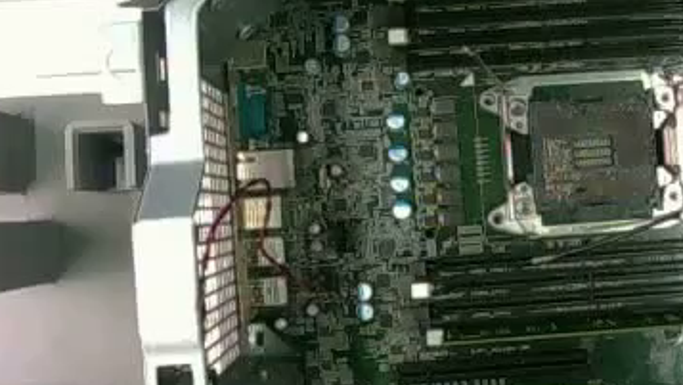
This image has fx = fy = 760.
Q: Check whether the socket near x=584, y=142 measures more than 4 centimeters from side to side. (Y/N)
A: Y.
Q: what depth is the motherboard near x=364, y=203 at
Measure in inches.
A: 14.1 inches.
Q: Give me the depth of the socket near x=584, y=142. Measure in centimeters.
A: 35.8 centimeters.
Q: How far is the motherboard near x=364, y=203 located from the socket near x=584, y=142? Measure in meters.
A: 0.107 meters.
